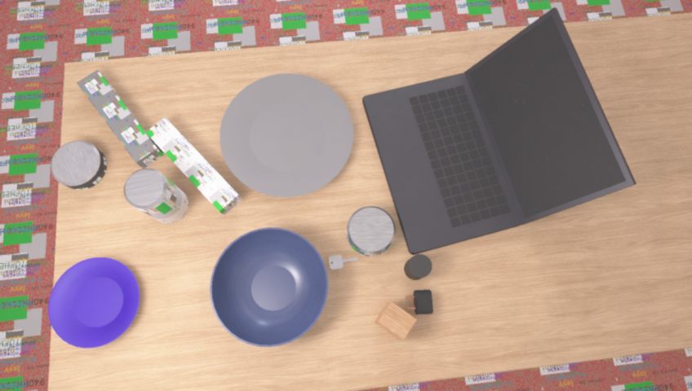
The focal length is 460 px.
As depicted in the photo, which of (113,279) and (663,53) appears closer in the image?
(113,279)

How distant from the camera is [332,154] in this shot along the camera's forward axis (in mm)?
848

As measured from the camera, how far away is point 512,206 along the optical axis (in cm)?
83.2

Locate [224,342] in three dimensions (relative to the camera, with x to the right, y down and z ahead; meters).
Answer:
(-0.203, 0.246, 0.766)

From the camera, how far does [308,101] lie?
879mm

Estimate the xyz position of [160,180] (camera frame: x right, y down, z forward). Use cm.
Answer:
(-28.8, -2.3, 71.0)

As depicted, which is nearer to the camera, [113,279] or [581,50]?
[113,279]

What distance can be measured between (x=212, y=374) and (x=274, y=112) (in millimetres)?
476

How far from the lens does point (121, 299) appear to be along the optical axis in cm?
77.5

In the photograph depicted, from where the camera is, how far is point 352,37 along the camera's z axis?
1.706 meters

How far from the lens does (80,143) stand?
0.812m

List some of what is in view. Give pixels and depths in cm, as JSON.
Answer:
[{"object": "key", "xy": [339, 261], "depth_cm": 80.3}, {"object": "plate", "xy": [286, 135], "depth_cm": 86.2}, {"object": "can", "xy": [370, 230], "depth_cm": 78.8}]

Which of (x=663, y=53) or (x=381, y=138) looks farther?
(x=663, y=53)

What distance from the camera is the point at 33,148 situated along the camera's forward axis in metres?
1.551

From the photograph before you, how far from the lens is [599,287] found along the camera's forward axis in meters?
0.811

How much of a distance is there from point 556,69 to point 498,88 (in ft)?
0.362

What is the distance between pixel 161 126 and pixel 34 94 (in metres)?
1.113

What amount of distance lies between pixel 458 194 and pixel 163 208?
50.6cm
